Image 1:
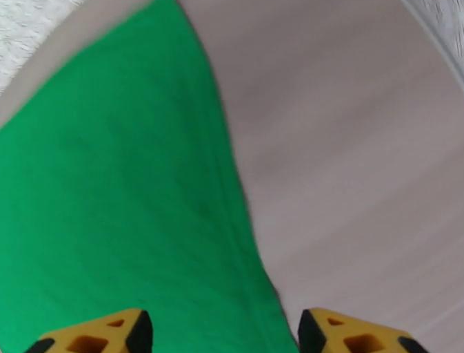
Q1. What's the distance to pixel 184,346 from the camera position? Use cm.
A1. 23.9 cm

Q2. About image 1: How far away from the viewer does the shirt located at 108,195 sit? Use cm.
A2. 26.7 cm

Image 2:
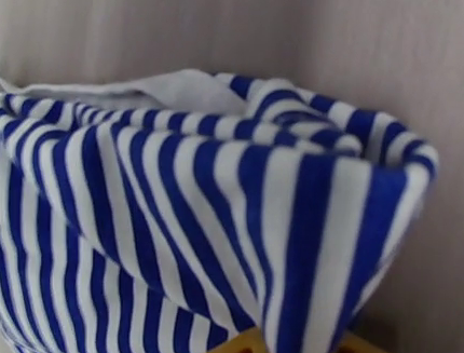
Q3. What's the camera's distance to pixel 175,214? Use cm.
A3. 8.6 cm

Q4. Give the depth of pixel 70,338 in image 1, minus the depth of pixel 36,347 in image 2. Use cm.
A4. -8.1 cm

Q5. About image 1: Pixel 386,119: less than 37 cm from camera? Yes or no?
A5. Yes

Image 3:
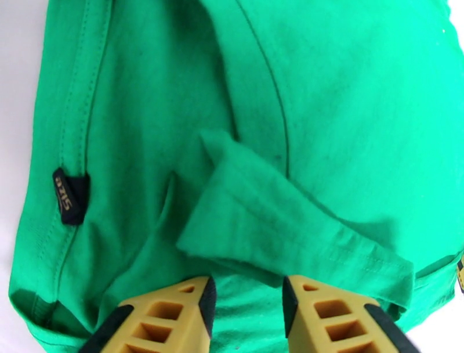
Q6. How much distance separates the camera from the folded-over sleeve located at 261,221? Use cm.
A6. 10.0 cm

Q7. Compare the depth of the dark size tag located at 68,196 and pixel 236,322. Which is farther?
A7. Pixel 236,322

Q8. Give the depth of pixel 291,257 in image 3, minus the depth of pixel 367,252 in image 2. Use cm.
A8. 4.8 cm

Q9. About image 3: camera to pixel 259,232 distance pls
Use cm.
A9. 10.0 cm

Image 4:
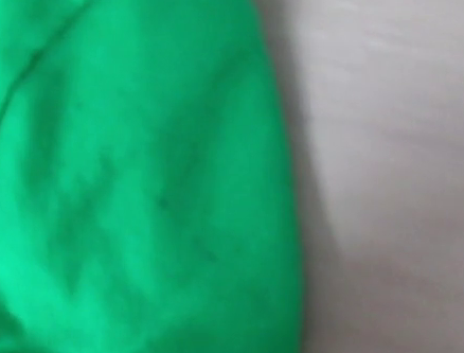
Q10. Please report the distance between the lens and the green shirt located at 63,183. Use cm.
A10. 8.9 cm

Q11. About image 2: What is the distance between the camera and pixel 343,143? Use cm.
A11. 7.9 cm

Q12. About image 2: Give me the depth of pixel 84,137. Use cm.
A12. 9.7 cm

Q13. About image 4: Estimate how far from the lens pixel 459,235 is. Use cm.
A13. 6.4 cm

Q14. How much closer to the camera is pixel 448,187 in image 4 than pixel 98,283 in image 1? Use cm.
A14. 20.2 cm

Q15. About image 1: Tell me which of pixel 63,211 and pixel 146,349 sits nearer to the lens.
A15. Pixel 146,349

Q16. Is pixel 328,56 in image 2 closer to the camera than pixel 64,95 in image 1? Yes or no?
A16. Yes

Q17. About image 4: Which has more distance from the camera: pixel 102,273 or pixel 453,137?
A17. Pixel 102,273

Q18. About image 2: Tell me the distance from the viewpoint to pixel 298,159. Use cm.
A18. 6.0 cm

